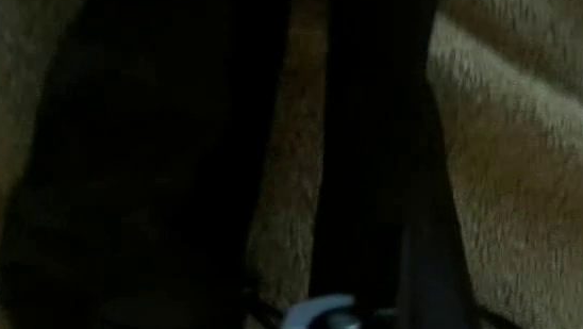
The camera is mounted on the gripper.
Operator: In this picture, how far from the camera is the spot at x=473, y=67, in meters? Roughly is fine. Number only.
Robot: 0.29
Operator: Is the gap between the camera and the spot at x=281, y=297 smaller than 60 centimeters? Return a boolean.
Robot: true
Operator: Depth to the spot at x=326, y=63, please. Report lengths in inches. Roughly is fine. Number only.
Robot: 11
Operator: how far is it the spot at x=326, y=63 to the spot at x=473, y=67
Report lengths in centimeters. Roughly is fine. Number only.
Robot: 6
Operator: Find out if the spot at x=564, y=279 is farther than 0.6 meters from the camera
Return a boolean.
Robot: false
